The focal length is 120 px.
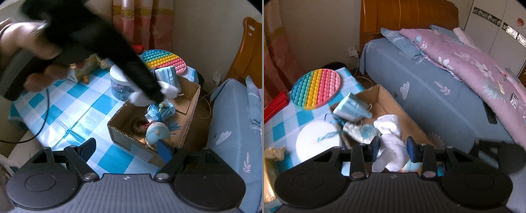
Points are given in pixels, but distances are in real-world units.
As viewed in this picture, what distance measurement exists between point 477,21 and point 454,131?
277.6 centimetres

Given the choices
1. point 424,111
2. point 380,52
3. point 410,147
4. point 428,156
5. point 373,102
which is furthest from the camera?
point 380,52

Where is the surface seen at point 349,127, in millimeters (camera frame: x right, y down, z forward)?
(-88, 35, 229)

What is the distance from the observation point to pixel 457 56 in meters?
0.691

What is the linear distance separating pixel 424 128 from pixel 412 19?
109.4cm

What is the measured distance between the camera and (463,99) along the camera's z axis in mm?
601

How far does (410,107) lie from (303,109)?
615 millimetres

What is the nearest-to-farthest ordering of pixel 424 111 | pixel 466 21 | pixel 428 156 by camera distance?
pixel 428 156, pixel 424 111, pixel 466 21

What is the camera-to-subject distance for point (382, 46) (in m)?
0.860

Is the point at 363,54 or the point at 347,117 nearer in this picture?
the point at 347,117

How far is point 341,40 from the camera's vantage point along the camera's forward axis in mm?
924

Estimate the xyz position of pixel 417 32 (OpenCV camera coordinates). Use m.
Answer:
(0.180, -0.584, 0.774)

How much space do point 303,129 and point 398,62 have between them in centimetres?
67.7

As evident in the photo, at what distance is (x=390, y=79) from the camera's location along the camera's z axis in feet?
2.747

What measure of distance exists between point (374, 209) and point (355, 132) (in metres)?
0.201

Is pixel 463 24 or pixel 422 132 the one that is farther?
pixel 463 24

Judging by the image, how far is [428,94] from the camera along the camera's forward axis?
2.071 ft

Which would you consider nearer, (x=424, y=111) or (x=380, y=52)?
(x=424, y=111)

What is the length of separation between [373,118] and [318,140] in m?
0.156

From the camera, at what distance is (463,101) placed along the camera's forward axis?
593 millimetres

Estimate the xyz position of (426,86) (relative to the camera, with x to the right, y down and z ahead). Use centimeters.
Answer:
(17.5, -12.7, 62.8)

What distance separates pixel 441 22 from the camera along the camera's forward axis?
4.077ft

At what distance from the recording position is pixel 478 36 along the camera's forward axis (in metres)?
1.826
